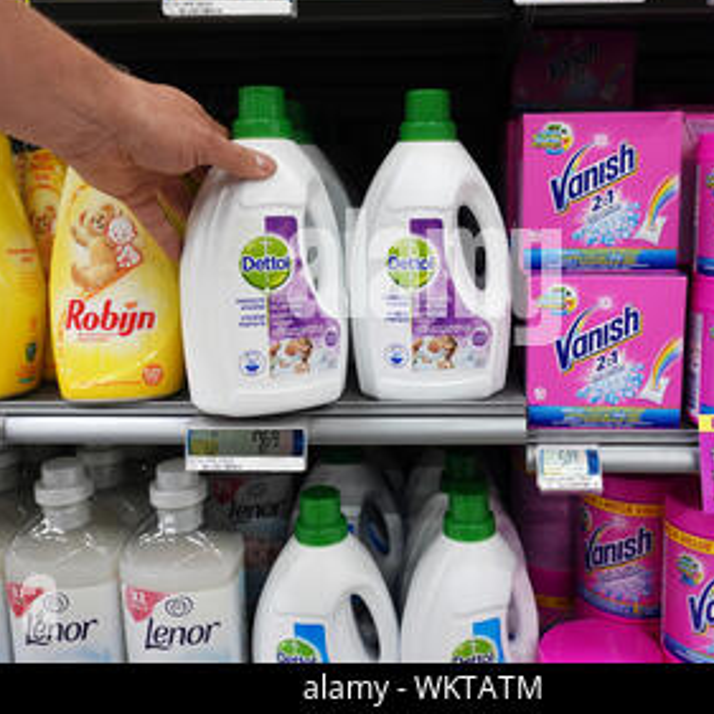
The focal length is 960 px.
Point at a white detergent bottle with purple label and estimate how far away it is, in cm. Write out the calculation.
Location: (265, 280)
Opposite edges: (262, 412), (265, 87)
Span in the image = √((265 − 262)² + (412 − 87)²) = 325 px
True span ≈ 28.3 cm
Depth = focal length × true span / span in the image = 960 × 28.3 / 325 = 83.6 cm
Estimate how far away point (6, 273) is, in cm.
88.7
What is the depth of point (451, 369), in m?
0.882
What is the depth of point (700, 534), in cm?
87.5
